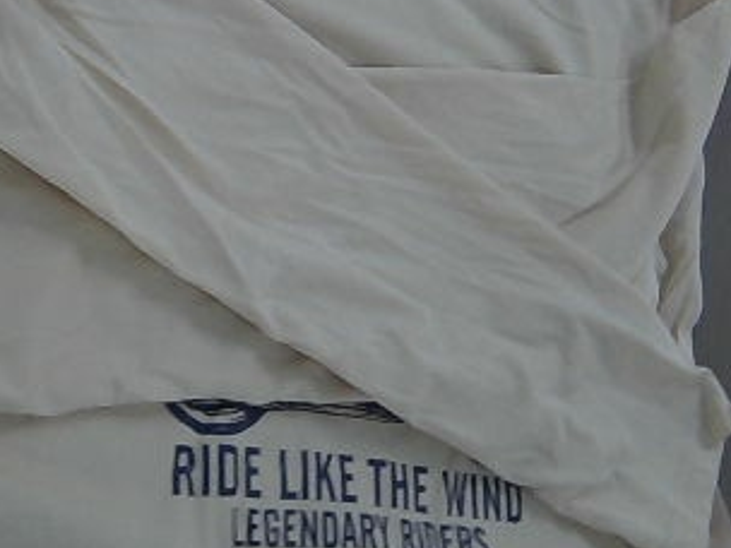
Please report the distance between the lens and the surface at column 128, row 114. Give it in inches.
About 15 inches.

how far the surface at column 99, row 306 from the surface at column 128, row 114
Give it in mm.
About 68 millimetres apart.

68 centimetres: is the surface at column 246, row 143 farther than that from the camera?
No

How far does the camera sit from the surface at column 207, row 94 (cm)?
Around 39 centimetres.

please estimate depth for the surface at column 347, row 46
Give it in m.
0.44 metres from the camera.

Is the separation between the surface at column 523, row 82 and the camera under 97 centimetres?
Yes

